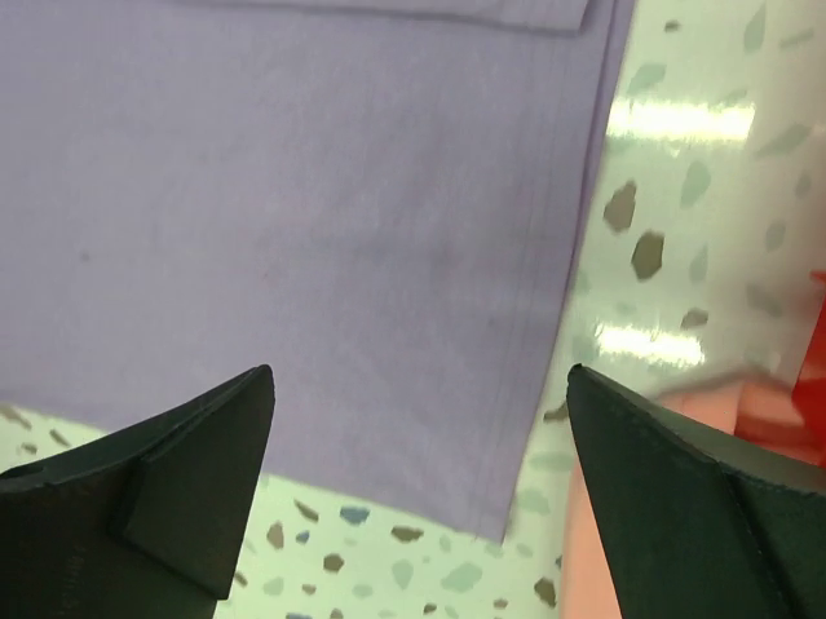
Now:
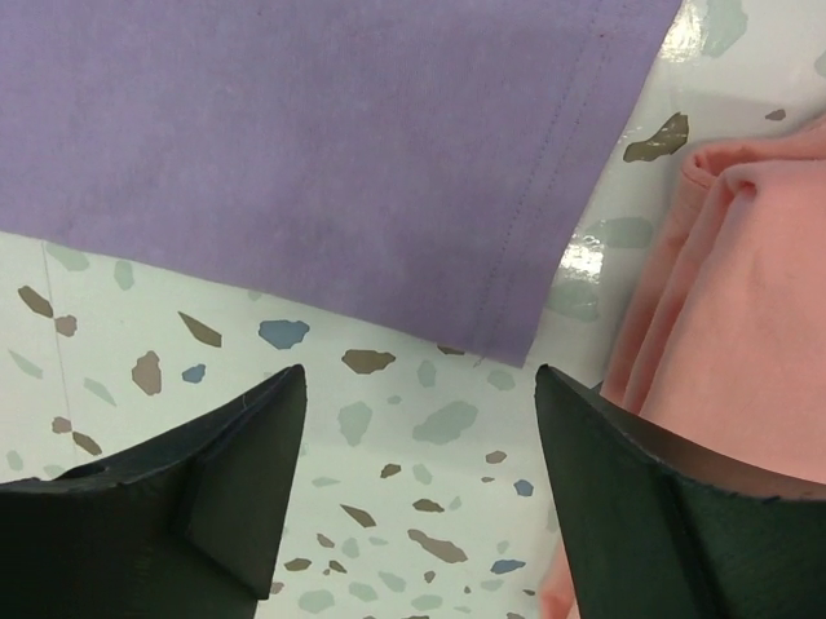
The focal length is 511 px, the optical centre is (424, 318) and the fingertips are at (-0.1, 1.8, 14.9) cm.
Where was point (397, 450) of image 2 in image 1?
[432, 594]
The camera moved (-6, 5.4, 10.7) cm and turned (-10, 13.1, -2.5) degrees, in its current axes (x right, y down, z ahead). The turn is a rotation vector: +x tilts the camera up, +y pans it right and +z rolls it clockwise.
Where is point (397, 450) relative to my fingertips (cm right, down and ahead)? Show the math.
Same point in image 1: (432, 594)
Lens distortion: small
Without the rotation = (432, 594) rotated by (10, -13.1, 2.5) degrees = (307, 490)
Shift in x = 307 - 397 = -90 px
Pixels from centre = 307 - 424 = -117 px
Depth = (focal length * move right - pixels from centre * move ahead) / shift = (511 * (-6) - (-117) * 10.7) / (-90) = (-3066 - (-1251.9)) / (-90) = -1814.1 / (-90) = 20.2 cm
Right of the camera = (x - centre x) * depth / focal length = (397 - 424) * 20.2 / 511 = -1.1 cm
Down from the camera = (y - centre y) * depth / focal length = (450 - 318) * 20.2 / 511 = 5.2 cm
Offset = (right, down, depth) - fingertips = (-1.1, 5.2, 20.2) - (-0.1, 1.8, 14.9) = (-1.0, 3.4, 5.3) cm
Between the fingers? no
